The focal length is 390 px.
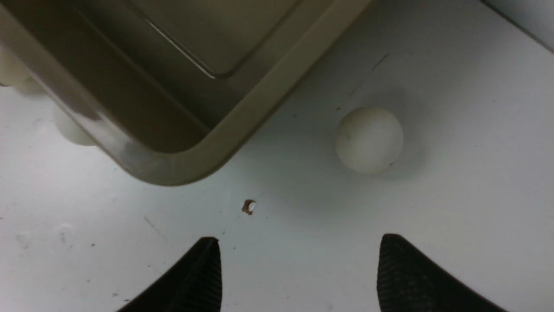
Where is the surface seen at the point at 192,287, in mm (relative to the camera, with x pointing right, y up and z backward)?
(-21, -28, -88)

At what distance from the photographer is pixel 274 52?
27.4cm

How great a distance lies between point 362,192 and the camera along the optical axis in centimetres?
25.3

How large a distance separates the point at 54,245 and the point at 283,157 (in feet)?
0.535

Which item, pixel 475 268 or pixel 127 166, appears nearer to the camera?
pixel 127 166

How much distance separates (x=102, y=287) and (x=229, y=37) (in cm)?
18.7

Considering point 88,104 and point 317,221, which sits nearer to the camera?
point 88,104

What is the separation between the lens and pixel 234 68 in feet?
0.898

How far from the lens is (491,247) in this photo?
9.46 inches

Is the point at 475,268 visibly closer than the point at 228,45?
Yes

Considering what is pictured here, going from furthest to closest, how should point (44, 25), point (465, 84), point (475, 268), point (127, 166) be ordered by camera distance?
point (465, 84) > point (475, 268) > point (44, 25) > point (127, 166)

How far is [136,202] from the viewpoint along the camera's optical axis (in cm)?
26.3

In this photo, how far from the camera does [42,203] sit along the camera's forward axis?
0.268 meters

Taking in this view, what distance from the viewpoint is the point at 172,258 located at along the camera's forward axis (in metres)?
0.254

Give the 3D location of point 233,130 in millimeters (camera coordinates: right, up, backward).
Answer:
(-23, 14, -173)

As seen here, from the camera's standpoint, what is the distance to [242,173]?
0.857 ft

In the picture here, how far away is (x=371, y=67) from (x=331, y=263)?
0.133 metres

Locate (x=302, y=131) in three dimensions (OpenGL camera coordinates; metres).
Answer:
(0.011, 0.021, -0.263)

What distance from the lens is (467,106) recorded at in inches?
10.15

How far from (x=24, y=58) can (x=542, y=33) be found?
0.308m

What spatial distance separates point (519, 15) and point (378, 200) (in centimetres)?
15.8

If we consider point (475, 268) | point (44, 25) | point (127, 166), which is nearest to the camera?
point (127, 166)

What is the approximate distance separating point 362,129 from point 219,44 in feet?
0.406
